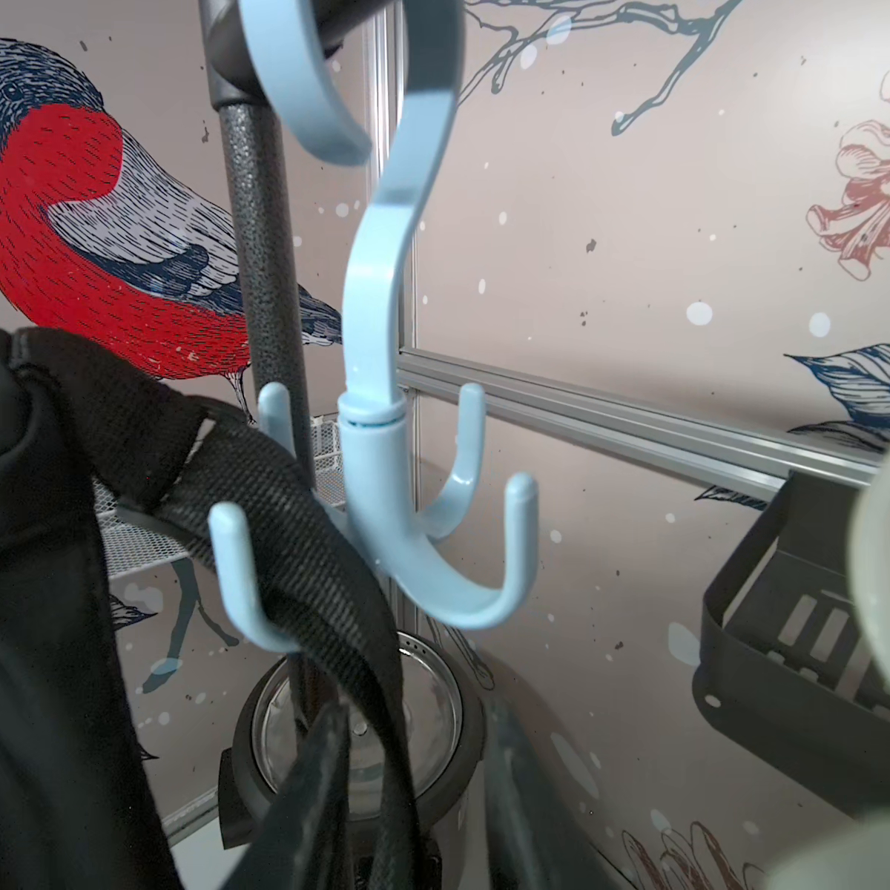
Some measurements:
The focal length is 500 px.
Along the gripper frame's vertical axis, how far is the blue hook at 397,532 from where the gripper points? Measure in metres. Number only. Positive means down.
-0.023

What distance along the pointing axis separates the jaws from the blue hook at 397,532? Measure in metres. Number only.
0.025

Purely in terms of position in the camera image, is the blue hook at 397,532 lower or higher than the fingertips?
higher

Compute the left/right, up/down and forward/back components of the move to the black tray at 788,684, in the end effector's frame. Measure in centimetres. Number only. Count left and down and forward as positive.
-14.5, 7.9, 7.3

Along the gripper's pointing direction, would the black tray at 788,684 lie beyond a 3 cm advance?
yes

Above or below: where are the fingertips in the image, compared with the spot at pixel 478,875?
above

